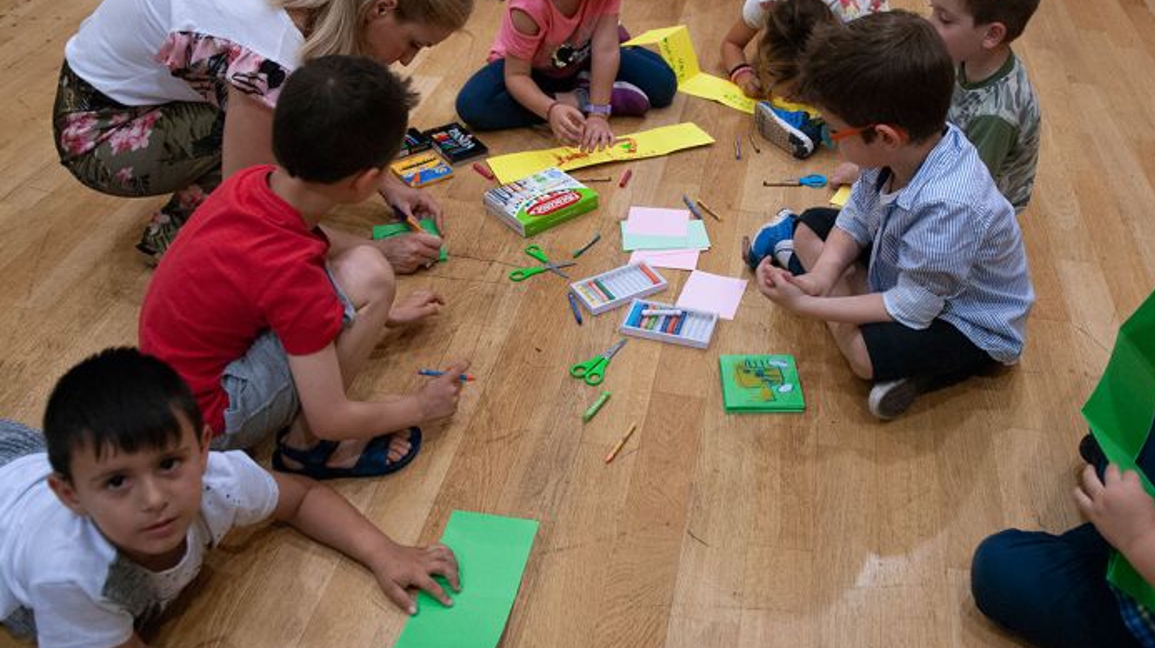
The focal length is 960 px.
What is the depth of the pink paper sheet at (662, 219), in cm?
207.2
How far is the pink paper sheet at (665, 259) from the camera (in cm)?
197.8
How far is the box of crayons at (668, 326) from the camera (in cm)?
180.5
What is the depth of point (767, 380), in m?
1.693
